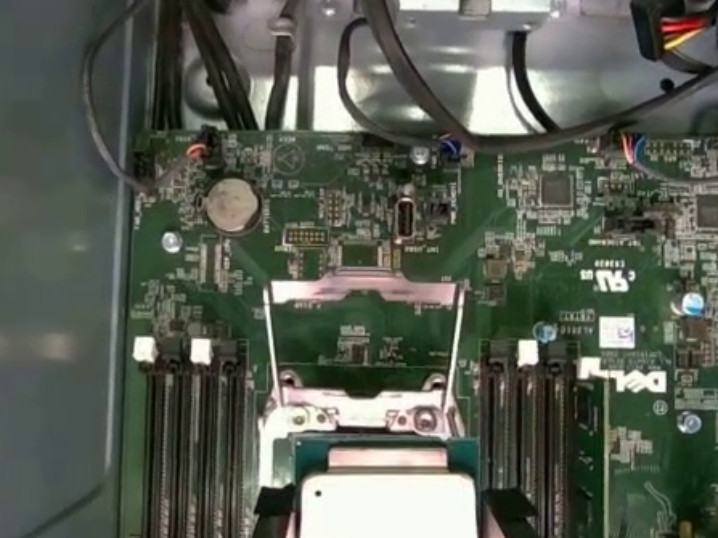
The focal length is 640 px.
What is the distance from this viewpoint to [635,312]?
0.238 m

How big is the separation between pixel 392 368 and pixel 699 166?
139mm

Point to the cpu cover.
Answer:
[365, 289]

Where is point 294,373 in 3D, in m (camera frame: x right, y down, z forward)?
(-0.024, 0.039, 0.239)

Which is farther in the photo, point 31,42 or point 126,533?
point 126,533

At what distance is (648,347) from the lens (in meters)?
0.237

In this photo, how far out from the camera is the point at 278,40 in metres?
0.261

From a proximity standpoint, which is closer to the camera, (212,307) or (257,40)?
(212,307)

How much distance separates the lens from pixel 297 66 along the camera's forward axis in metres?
0.262

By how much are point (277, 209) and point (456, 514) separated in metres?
0.137

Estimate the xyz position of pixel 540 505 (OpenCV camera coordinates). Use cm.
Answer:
(6.6, 8.6, 23.2)

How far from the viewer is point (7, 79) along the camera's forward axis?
157 mm

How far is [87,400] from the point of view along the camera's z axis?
214 mm

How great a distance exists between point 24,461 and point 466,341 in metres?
0.151

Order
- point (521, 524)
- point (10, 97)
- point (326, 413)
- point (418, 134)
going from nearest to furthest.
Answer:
point (521, 524), point (10, 97), point (326, 413), point (418, 134)

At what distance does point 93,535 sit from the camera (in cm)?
22.1

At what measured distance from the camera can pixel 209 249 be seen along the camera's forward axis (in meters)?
0.243

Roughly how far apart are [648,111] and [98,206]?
0.654ft
